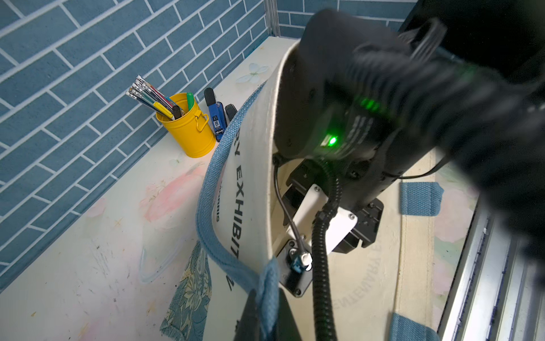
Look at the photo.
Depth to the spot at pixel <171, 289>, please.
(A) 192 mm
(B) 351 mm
B
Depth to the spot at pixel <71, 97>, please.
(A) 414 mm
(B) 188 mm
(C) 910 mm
A
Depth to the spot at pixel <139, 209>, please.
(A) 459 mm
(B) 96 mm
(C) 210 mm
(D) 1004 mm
A
